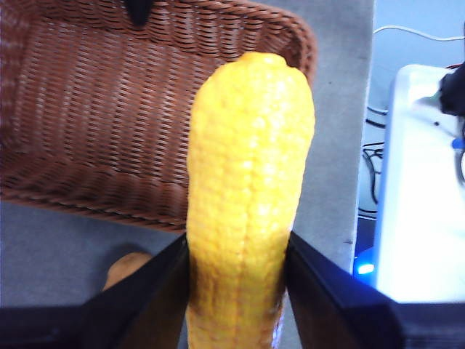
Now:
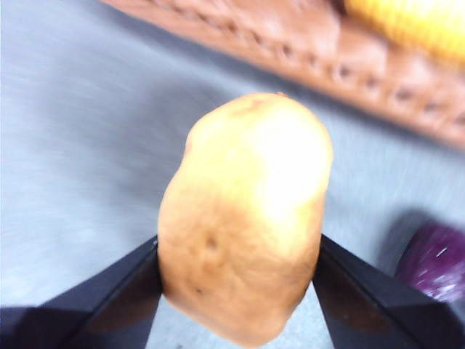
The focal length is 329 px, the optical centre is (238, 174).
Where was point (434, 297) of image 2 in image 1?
on the gripper
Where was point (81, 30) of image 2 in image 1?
out of view
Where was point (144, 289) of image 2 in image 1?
moved
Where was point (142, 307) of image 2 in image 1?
moved
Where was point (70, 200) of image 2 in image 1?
out of view
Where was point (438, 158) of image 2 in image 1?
hidden
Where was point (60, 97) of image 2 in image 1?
out of view
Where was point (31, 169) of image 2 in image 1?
out of view
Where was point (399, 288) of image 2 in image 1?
on the gripper
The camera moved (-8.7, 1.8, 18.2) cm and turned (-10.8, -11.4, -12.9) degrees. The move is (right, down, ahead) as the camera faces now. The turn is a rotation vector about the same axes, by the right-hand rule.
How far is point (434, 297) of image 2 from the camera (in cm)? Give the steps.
In image 1: it moves with the camera, so can't triangulate
Depth ≈ 8.3 cm
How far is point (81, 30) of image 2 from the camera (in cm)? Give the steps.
In image 1: out of view, so can't triangulate
Depth ≈ 26.7 cm
